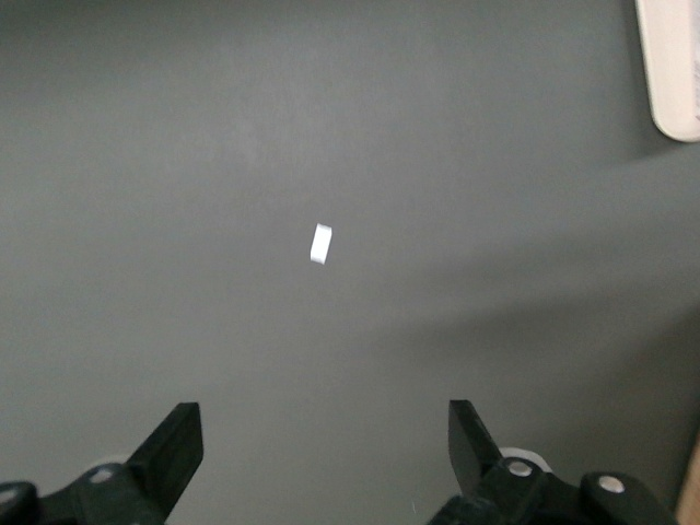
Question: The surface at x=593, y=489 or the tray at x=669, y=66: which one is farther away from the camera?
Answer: the tray at x=669, y=66

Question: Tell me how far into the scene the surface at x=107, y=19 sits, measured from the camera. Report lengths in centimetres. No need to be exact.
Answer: 45 cm

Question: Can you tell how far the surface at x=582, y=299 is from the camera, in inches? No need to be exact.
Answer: 18 in

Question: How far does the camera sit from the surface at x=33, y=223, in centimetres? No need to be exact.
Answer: 50 cm

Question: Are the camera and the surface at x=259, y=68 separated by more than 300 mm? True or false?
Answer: true

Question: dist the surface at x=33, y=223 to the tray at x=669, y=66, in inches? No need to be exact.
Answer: 28 in

